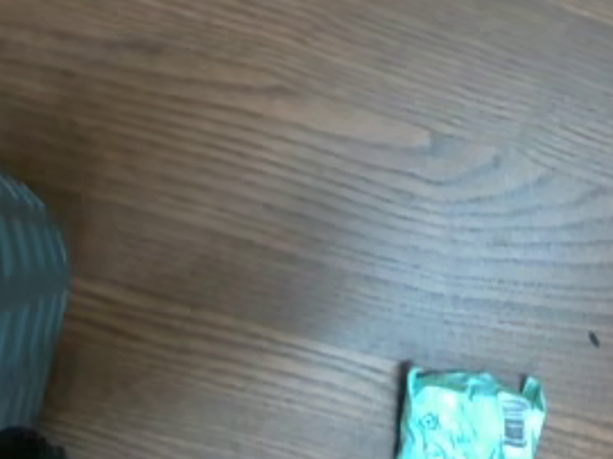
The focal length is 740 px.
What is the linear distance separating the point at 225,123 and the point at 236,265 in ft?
0.243

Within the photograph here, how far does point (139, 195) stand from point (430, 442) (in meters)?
0.193

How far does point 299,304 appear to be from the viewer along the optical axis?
0.388m

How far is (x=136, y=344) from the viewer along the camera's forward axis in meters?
0.388

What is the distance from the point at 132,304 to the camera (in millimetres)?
388

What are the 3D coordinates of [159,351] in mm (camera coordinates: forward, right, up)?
(388, -73, -62)

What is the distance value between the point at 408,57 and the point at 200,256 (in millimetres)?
152

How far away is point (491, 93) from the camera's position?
0.391m

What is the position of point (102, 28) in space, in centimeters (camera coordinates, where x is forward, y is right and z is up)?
(38.9, -10.2, 10.3)

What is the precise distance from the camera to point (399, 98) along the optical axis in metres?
0.391

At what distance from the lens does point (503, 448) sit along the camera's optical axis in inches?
14.28

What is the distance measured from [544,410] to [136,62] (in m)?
0.278

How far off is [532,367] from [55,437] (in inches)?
9.75

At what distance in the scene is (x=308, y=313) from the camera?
389 millimetres

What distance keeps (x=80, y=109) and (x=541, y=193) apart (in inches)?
9.65

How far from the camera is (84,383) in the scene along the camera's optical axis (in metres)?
0.387

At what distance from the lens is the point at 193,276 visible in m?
0.388

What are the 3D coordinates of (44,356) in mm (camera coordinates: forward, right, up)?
(359, -119, -58)
